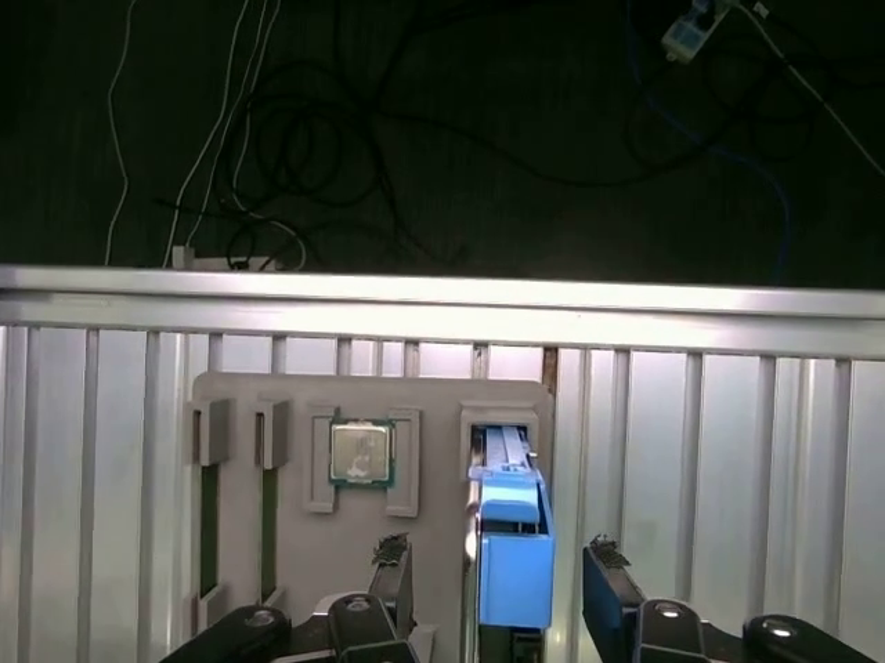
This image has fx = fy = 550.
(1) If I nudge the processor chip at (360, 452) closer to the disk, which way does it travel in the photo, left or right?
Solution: right
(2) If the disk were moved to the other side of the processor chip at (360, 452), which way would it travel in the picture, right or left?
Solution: left
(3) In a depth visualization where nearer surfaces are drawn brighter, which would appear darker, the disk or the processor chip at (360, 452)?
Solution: the processor chip
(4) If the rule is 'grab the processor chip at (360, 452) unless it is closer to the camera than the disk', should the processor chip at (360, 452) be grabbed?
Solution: yes
